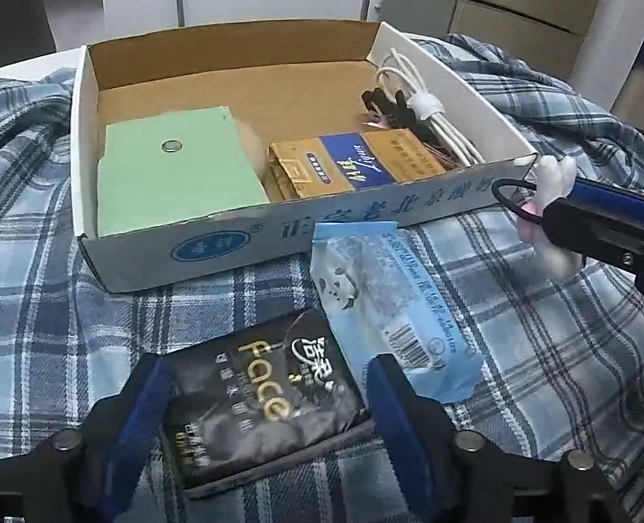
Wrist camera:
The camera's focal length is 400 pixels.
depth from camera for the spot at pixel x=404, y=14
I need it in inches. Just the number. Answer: 43.4
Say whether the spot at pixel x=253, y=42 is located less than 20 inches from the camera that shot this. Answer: yes
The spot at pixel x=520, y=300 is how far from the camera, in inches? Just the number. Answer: 7.6
